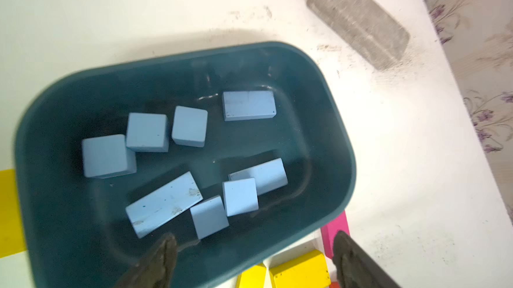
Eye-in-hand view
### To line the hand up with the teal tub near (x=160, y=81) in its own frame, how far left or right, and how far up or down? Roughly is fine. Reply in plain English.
It's 90 mm to the left and 43 mm up in the gripper's frame.

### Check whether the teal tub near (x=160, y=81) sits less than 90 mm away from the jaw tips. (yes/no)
no

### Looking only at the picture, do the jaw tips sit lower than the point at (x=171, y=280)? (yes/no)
No.

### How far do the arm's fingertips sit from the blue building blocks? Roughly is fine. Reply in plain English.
About 121 mm straight-line.

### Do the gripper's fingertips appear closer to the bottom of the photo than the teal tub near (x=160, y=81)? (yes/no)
Yes.

